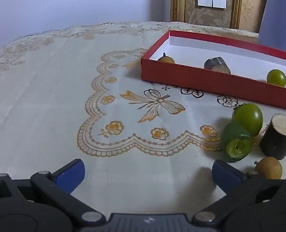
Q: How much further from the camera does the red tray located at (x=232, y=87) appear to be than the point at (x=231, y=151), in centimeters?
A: 7.9 cm
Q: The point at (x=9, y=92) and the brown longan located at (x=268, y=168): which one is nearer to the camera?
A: the brown longan located at (x=268, y=168)
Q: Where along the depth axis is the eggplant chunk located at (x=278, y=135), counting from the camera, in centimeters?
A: 14.2 cm
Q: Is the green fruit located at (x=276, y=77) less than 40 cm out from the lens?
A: yes
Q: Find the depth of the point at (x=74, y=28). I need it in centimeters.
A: 57.7 cm
